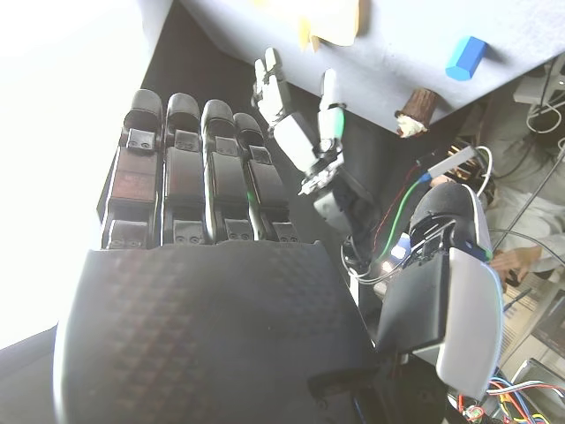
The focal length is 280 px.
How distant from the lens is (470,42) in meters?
0.295

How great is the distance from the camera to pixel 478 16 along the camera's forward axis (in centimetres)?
26.2
